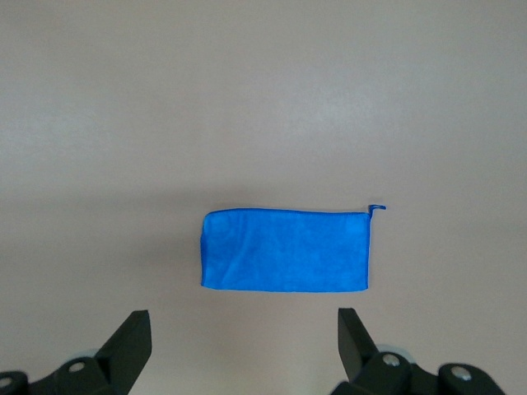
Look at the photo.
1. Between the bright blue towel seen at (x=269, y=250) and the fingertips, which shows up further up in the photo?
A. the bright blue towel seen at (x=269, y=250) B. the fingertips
A. the bright blue towel seen at (x=269, y=250)
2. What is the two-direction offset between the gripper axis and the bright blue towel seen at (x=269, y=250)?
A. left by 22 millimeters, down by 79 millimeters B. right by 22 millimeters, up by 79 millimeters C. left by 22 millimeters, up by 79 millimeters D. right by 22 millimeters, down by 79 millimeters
D. right by 22 millimeters, down by 79 millimeters
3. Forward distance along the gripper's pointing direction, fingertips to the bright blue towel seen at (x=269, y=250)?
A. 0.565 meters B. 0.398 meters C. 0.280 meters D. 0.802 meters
B. 0.398 meters
